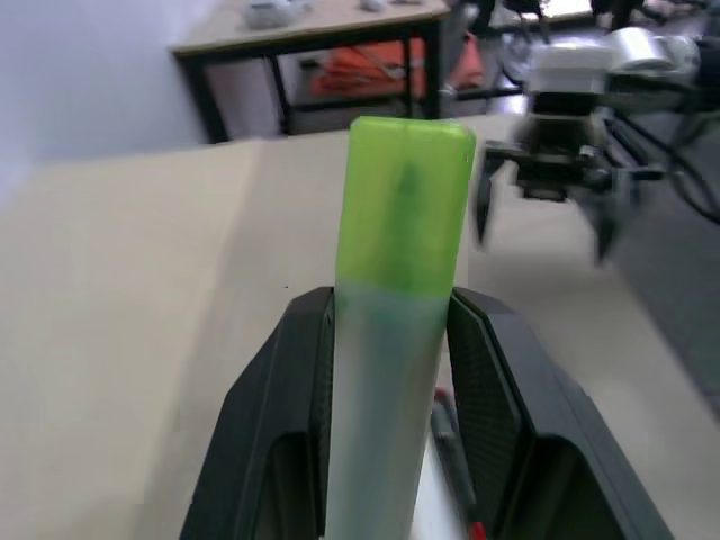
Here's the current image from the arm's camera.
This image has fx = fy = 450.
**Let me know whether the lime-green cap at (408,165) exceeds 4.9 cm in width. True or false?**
False

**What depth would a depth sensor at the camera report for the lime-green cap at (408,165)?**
8.8 cm

